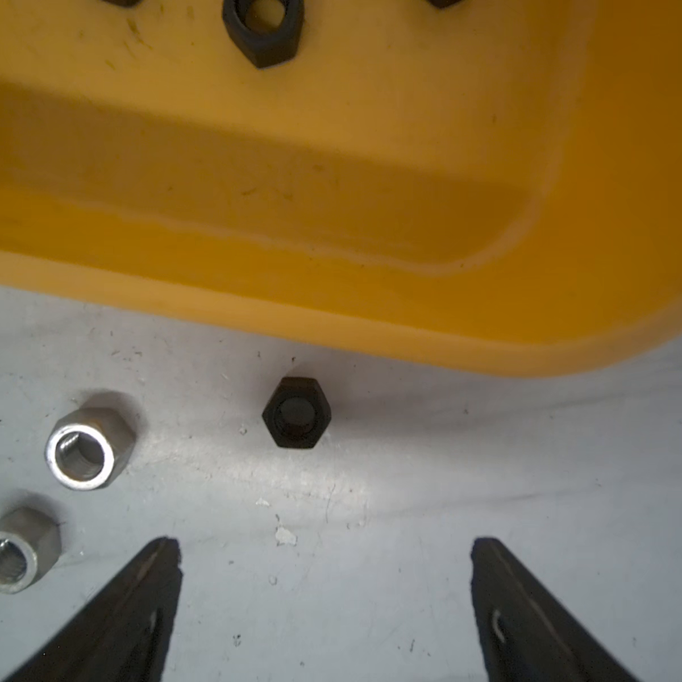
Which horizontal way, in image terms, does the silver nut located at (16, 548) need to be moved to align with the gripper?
Right.
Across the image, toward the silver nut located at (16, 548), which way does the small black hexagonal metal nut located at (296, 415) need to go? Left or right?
Left.
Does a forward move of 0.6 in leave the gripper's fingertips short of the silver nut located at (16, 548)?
Yes.
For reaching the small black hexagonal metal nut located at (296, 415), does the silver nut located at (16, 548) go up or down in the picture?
Up.
